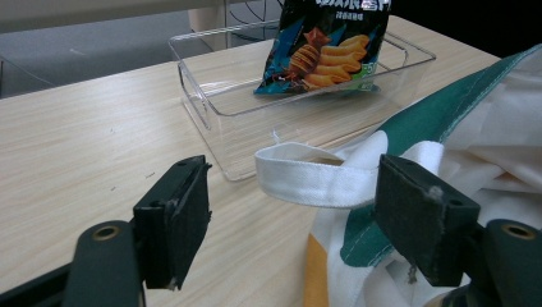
pixel [381, 169] depth value - 9.5 centimeters
3D dist pixel [201, 58] to pixel [460, 201] - 31.5 centimeters
depth of pixel [27, 78] - 144.3 centimeters
